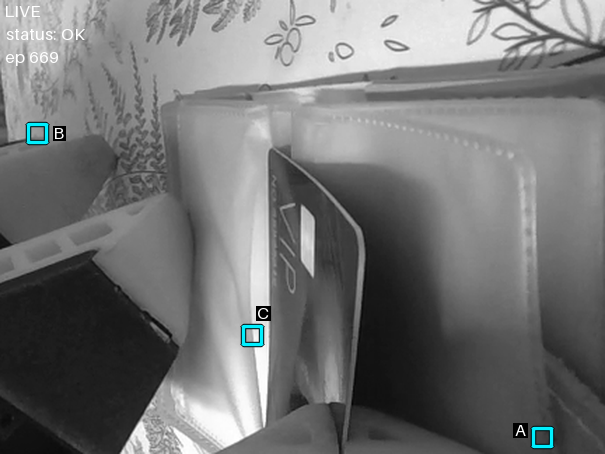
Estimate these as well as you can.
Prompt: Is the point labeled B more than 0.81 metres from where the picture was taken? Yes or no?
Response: no

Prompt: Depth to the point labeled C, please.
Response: 0.139 metres

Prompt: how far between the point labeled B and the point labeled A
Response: 0.429 metres

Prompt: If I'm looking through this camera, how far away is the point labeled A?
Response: 0.068 metres

